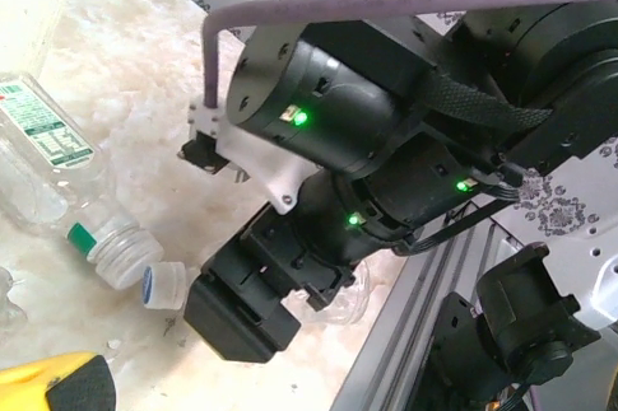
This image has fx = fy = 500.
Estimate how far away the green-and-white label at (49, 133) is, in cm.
32.6
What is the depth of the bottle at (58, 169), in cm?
32.4
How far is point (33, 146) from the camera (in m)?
0.302
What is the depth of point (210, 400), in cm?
32.4
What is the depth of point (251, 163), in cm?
26.0
